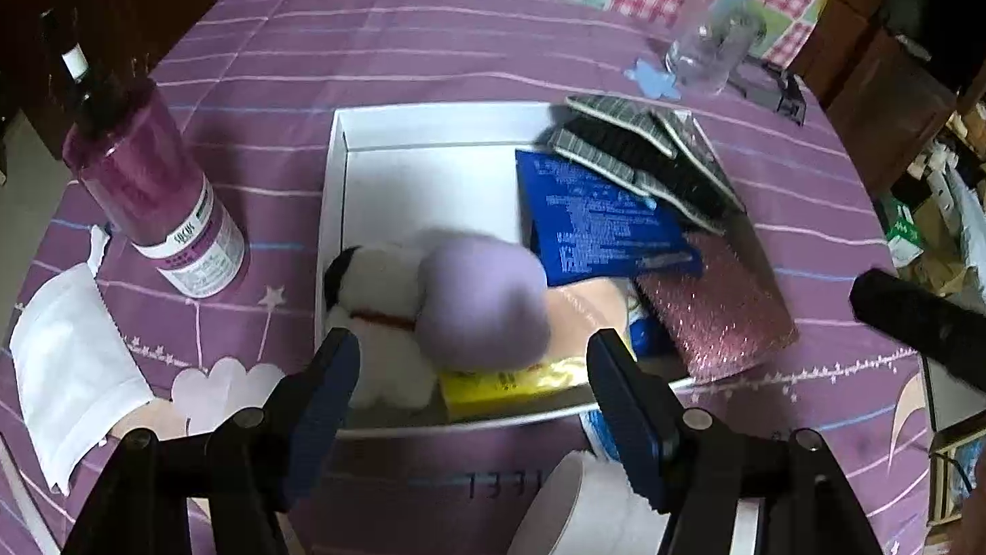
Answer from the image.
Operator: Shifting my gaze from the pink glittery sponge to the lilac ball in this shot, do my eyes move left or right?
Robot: left
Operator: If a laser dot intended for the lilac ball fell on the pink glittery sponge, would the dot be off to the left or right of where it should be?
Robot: right
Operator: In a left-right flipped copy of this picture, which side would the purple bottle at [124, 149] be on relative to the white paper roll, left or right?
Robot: right
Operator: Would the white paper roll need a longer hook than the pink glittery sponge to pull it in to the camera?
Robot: no
